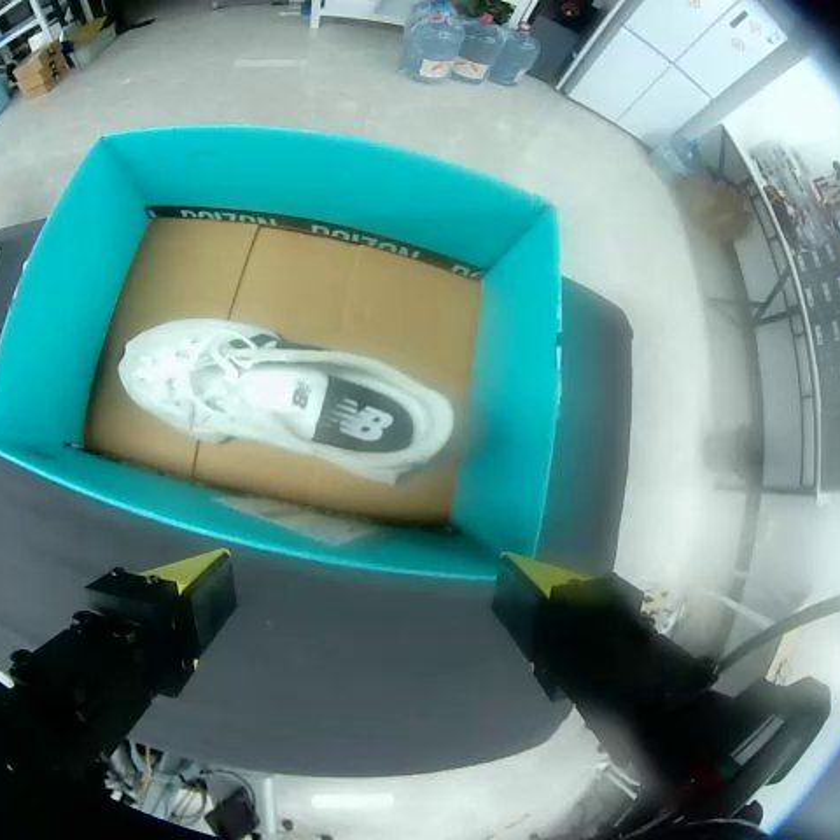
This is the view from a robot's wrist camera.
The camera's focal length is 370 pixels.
Measuring distance in pixels from the image's bottom edge, which of the teal shoebox or the white shoe is farther? The teal shoebox.
In a list sorted by decreasing x-coordinate, would an object exactly at the image centre come before or after the white shoe? Before.
Moving the white shoe which way, right or left, would make it more off-centre in the picture? Left.
